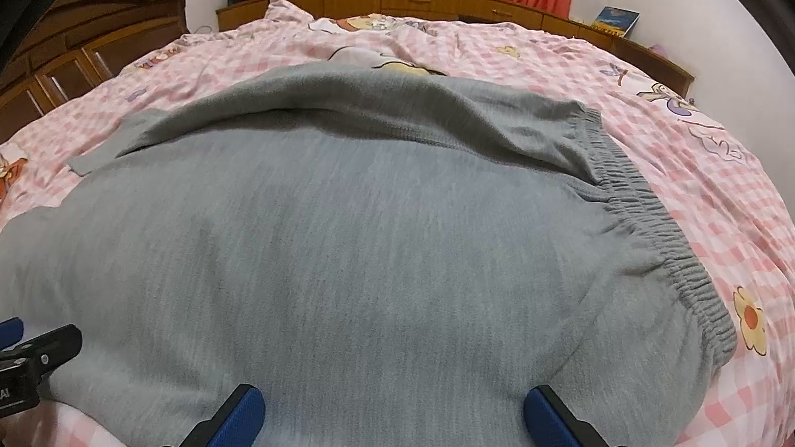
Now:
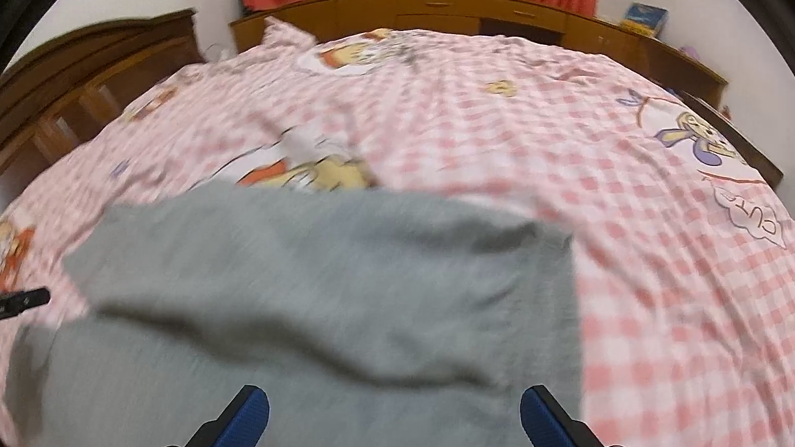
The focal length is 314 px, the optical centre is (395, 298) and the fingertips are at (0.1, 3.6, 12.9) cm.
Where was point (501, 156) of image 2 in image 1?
[530, 80]
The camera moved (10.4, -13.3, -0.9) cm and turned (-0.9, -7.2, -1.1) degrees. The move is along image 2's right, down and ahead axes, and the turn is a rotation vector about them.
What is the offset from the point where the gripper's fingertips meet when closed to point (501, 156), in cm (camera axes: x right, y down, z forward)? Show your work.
In image 1: (530, 80)
Lens distortion: too large to triangulate
Estimated depth ≈ 27.9 cm
Right of the camera ≈ 10.7 cm
Down from the camera ≈ -14.2 cm
From the fingertips = (right, down, depth) − fingertips = (10.7, -14.2, 27.9) − (0.1, 3.6, 12.9) = (10.6, -17.8, 15.0) cm
Between the fingers? no
